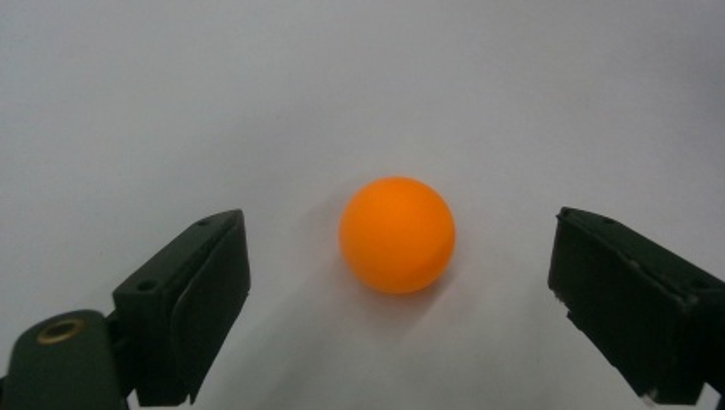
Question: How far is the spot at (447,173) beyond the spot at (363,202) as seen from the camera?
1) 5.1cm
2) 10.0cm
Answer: 1

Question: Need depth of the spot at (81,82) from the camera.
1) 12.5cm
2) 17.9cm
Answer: 2

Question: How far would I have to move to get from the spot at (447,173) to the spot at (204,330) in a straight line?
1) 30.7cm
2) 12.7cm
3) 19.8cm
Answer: 2

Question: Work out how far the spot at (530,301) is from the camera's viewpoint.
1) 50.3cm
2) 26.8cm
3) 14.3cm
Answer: 3

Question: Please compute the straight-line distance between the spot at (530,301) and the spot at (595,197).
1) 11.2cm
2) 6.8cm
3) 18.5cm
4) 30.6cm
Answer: 2

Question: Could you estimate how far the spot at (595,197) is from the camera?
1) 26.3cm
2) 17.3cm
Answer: 2

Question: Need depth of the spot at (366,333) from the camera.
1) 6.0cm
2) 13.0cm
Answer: 2

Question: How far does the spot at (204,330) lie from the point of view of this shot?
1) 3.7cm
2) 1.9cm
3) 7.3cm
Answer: 3

